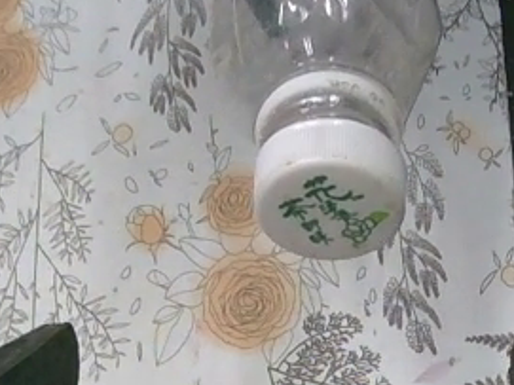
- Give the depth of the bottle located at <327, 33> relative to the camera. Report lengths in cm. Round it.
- 16 cm
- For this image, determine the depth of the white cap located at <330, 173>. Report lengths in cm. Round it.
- 14 cm
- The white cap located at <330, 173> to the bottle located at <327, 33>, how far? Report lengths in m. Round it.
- 0.04 m
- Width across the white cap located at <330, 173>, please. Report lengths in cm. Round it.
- 3 cm
